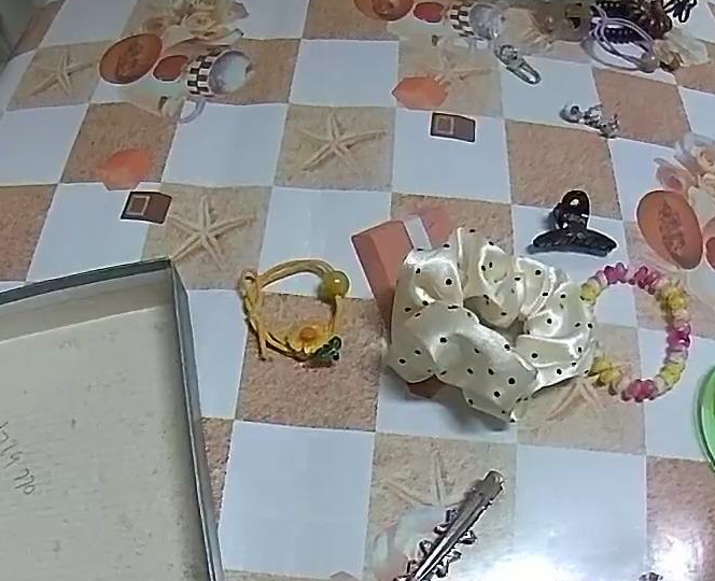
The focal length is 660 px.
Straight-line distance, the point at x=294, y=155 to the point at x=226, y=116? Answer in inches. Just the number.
2.1
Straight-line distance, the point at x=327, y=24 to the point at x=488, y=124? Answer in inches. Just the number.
5.3
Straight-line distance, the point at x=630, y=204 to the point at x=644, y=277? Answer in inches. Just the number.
2.0
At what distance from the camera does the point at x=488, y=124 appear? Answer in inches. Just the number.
15.1
